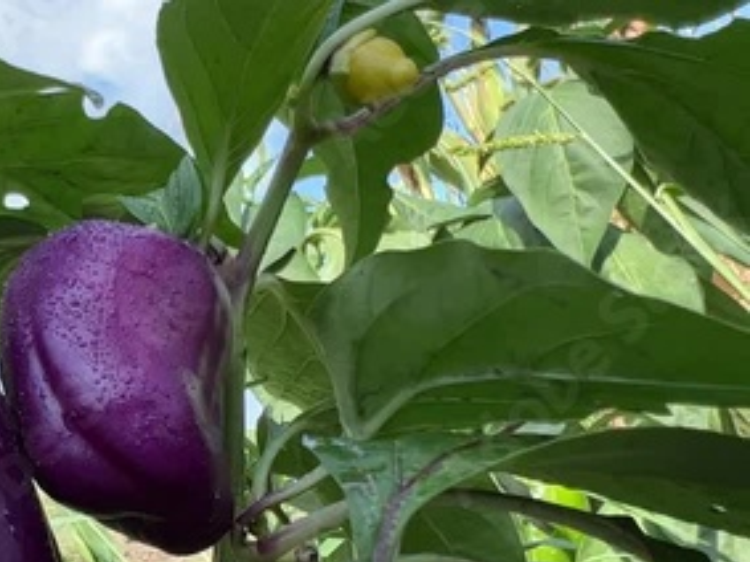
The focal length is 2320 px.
The purple pepper with water droplets at (123,380) is how far from the camera?
=> About 51.6 centimeters.
How far back from the lens is point (380,542)?
=> About 47.8 centimeters.
What's the distance from my viewpoint to point (356,210)?
=> About 70.3 centimeters.
How far away from the viewer does point (115,170) sit?
=> About 67.6 centimeters.
